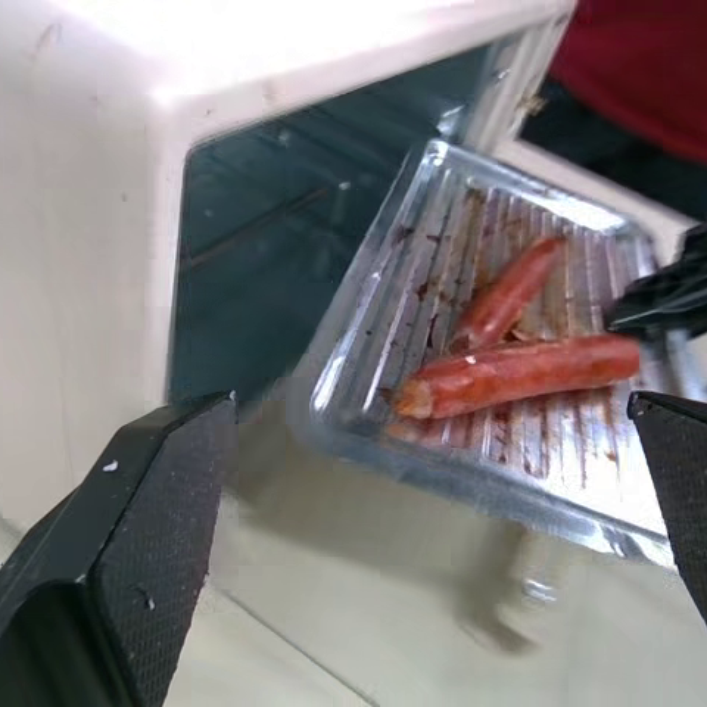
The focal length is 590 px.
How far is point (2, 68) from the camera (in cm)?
9.2
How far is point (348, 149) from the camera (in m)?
0.347
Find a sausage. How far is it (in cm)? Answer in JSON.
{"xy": [449, 386], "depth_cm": 18.7}
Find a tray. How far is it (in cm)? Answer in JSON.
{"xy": [554, 464], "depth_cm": 19.0}
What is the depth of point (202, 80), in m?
0.098
